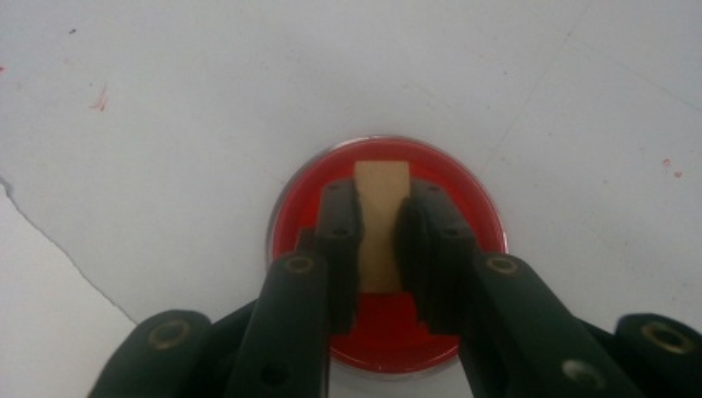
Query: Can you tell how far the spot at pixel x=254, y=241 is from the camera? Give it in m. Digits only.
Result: 0.129
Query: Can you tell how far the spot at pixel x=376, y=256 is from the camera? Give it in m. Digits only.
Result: 0.092
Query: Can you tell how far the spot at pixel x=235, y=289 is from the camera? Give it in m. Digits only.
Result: 0.124
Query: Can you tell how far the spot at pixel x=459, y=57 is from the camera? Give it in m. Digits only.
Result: 0.155
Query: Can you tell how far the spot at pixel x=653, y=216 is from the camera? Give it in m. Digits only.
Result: 0.140
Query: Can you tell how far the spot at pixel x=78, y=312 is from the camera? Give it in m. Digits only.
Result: 0.119
